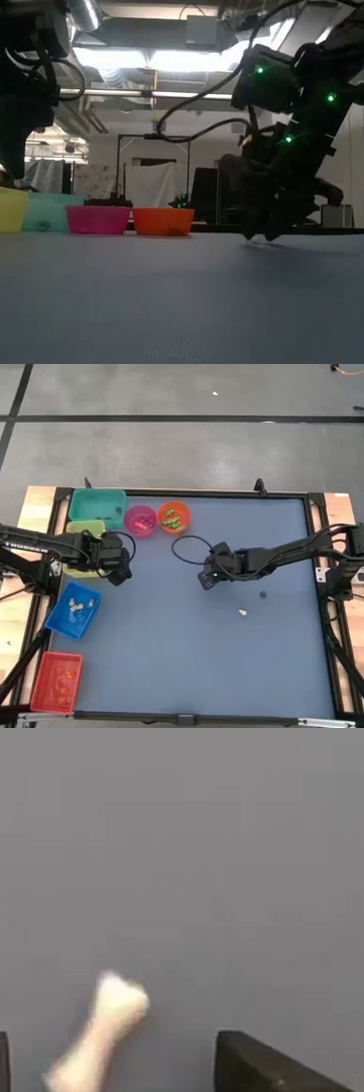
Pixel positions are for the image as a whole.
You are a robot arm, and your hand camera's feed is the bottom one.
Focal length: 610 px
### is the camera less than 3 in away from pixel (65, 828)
No

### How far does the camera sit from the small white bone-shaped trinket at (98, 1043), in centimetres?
Approx. 11.6 cm

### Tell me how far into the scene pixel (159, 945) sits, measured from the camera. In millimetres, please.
Approx. 124 mm

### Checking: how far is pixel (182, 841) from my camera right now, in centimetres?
Approx. 13.0 cm

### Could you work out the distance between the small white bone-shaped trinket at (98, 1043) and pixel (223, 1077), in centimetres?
Approx. 2.4 cm

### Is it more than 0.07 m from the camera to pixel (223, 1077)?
Yes

